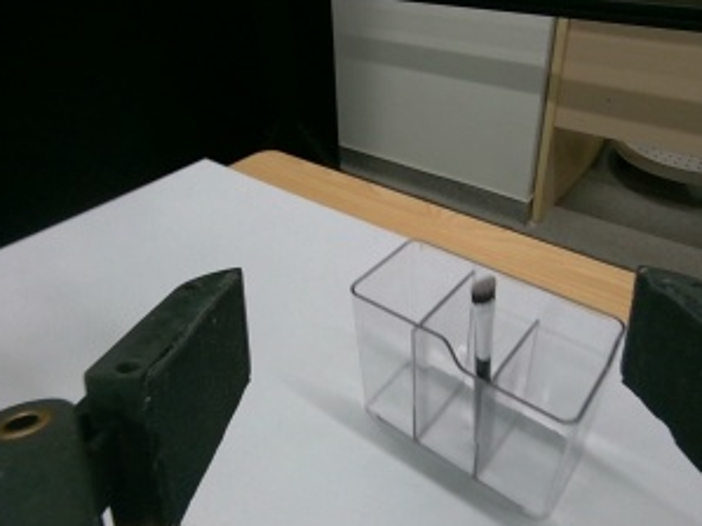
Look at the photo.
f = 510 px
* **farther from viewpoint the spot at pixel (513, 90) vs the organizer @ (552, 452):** spot at pixel (513, 90)
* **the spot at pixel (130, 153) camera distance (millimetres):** 1428
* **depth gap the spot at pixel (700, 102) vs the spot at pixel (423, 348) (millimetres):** 899
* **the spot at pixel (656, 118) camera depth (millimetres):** 1230
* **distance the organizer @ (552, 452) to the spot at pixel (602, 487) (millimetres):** 76
